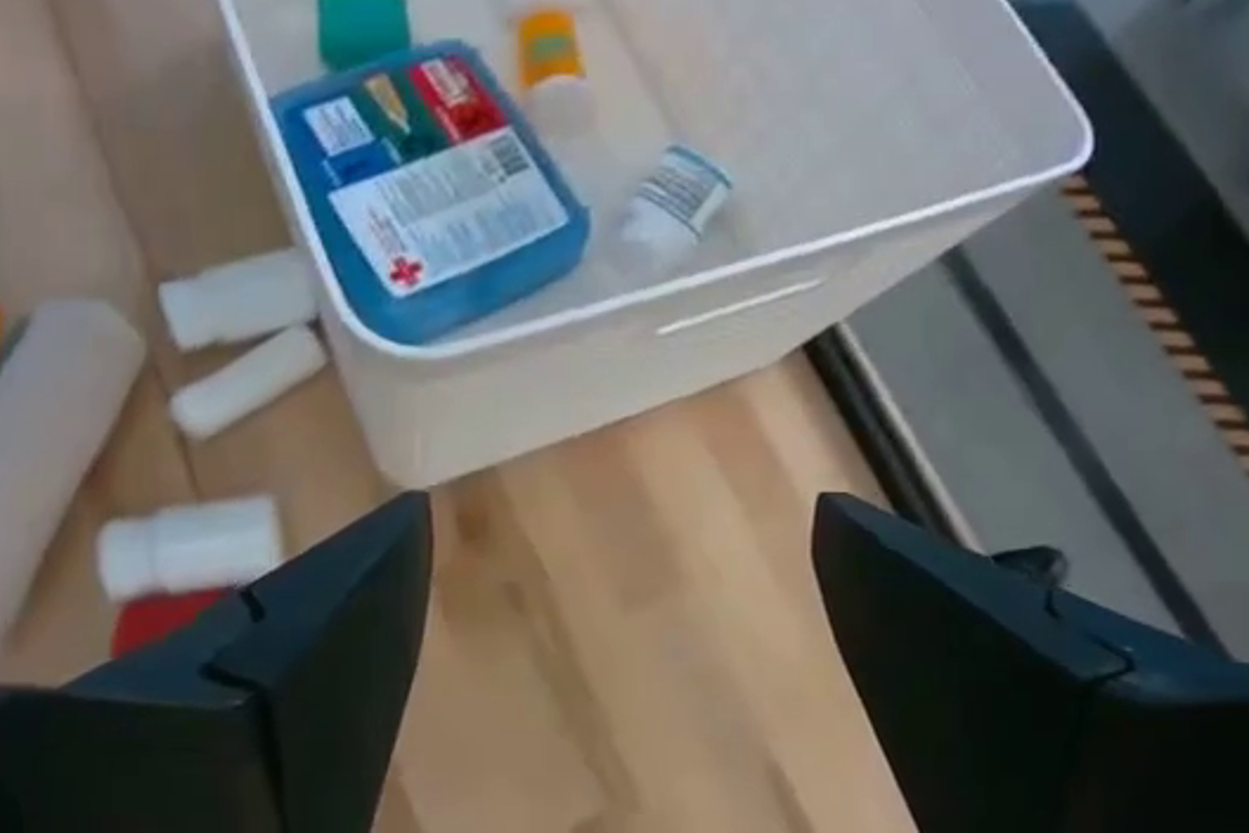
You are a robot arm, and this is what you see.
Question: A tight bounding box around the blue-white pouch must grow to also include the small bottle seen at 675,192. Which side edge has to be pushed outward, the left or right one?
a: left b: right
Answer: b

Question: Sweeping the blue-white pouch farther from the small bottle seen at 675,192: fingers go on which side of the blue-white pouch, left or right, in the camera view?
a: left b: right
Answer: b

